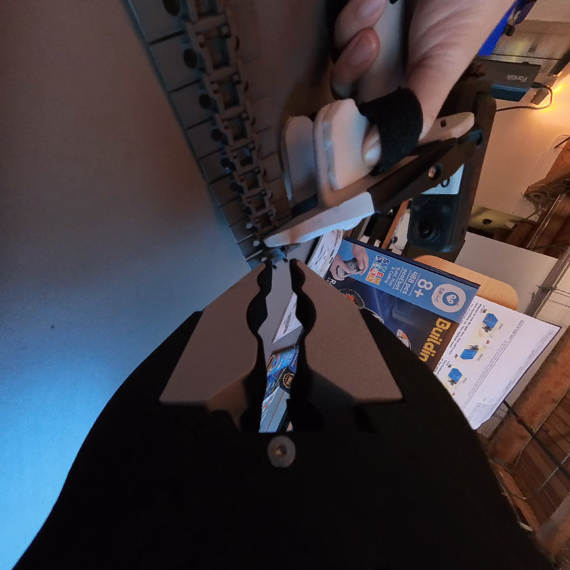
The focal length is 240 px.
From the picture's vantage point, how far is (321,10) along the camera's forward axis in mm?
133

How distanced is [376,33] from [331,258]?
28.0 centimetres

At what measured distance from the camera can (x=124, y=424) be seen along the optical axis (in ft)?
0.19

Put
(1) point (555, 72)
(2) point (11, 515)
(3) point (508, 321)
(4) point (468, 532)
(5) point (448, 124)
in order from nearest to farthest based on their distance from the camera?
(4) point (468, 532) → (2) point (11, 515) → (5) point (448, 124) → (3) point (508, 321) → (1) point (555, 72)

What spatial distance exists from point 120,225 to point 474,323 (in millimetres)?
593

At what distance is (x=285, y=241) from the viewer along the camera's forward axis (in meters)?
0.14

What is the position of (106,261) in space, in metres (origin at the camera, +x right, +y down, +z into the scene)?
(-0.066, -0.009, 0.088)

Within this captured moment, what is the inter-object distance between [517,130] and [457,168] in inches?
258.07

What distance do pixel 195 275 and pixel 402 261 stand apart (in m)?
0.37

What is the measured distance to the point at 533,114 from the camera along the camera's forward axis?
429.1cm

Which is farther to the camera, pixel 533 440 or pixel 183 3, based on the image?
pixel 533 440

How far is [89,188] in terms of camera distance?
0.245ft

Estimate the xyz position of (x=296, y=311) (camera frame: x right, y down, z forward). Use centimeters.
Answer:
(0.5, 1.2, 11.1)

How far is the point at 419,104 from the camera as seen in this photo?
0.368 feet

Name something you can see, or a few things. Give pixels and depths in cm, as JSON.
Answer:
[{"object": "blue box", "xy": [410, 296], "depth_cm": 39.5}]

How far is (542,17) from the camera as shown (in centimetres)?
366.6

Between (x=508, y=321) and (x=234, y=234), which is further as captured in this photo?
(x=508, y=321)

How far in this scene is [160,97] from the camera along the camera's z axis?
0.08m
